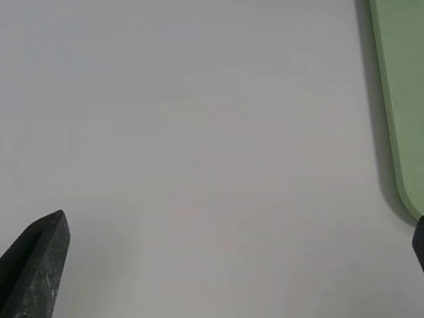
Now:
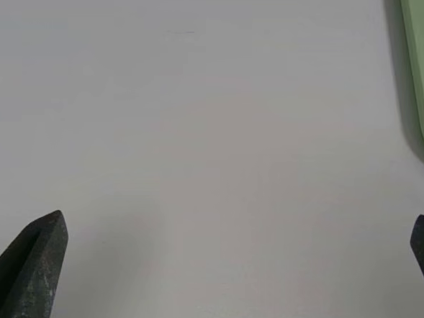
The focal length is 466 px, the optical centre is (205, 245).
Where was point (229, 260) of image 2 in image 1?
[216, 307]
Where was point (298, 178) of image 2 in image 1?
[282, 230]
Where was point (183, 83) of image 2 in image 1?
[177, 141]
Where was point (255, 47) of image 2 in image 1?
[245, 106]
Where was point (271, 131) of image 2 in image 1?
[257, 186]
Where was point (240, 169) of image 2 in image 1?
[228, 221]
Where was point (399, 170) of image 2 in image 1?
[376, 223]
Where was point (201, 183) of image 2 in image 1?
[191, 235]
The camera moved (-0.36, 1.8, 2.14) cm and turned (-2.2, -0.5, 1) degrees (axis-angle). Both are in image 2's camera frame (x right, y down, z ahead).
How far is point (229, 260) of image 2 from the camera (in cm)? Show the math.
Match in image 1: (216, 307)
Lens distortion: small
Without the rotation = (216, 307) rotated by (2.2, 0.5, -1) degrees = (221, 289)
Parallax in y = 289 - 260 = 29 px
Pixels from centre = 289 - 245 = 44 px
Depth = (focal length · move down - pixels from centre · move ahead) / parallax = (466 · 1.8 - 44 · 2.14) / 29 = (838.8 - 94.16) / 29 = 744.64 / 29 = 25.7 cm
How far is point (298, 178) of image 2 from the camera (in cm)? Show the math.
Match in image 1: (282, 230)
Lens distortion: small
Without the rotation = (282, 230) rotated by (2.2, 0.5, -1) degrees = (286, 211)
Parallax in y = 211 - 178 = 33 px
Pixels from centre = 211 - 245 = -34 px
Depth = (focal length · move down - pixels from centre · move ahead) / parallax = (466 · 1.8 - (-34) · 2.14) / 33 = (838.8 - (-72.76)) / 33 = 911.56 / 33 = 27.6 cm
